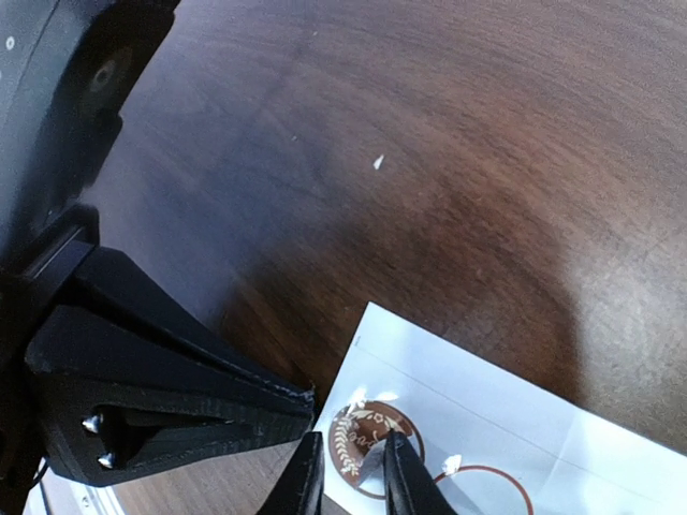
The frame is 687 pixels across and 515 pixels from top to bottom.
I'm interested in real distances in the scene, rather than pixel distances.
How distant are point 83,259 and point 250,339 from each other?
0.067 m

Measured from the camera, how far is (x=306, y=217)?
0.400 feet

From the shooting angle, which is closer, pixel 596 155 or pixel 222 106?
pixel 596 155

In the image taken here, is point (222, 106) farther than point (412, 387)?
Yes

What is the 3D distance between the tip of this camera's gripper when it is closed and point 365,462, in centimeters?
1.2

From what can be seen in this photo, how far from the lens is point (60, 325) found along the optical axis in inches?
2.51

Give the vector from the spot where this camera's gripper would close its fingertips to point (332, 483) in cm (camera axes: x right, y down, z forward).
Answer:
(-0.7, 2.1, 1.2)

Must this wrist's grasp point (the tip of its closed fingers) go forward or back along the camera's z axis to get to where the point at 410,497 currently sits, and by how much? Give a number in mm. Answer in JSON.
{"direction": "back", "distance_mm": 31}

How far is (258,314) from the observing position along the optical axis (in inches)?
5.07

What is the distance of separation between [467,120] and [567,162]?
3.1 cm

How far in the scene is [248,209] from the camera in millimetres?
138

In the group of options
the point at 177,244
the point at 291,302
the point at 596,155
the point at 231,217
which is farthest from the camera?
the point at 177,244

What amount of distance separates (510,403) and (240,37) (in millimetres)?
199

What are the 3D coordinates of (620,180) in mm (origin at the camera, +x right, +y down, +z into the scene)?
(68, -19, 72)

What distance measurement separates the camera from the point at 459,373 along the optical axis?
0.292 ft

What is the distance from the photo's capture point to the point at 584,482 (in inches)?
2.60

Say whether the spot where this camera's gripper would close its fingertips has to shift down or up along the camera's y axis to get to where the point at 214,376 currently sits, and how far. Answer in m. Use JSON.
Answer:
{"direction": "up", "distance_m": 0.024}

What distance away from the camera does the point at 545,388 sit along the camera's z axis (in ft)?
0.251

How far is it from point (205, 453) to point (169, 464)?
13 mm

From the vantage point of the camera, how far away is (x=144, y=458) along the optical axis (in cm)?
8.7

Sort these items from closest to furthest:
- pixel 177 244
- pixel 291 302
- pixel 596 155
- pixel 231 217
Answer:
pixel 596 155 → pixel 291 302 → pixel 231 217 → pixel 177 244

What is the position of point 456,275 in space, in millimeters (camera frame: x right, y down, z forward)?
(28, 5, 93)

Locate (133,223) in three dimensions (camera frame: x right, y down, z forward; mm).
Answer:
(-131, -19, 195)

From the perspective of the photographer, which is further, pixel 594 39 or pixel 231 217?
pixel 231 217

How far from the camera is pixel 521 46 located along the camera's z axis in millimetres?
88

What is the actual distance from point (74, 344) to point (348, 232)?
0.083 m

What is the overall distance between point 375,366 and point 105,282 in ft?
0.260
